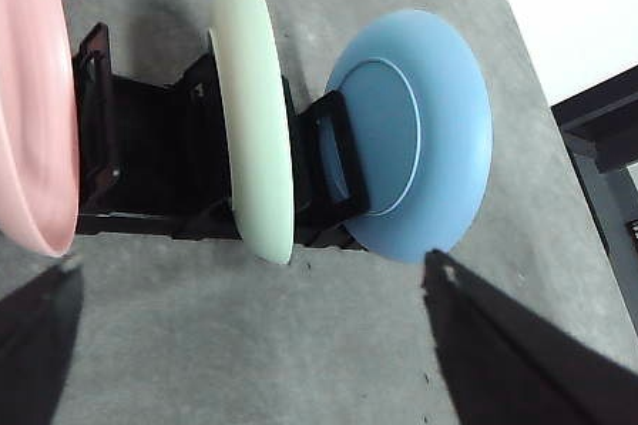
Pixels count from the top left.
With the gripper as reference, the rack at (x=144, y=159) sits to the left.
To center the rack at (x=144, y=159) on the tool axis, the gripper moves 8 cm left and 12 cm down.
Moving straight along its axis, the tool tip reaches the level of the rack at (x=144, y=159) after 32 cm.
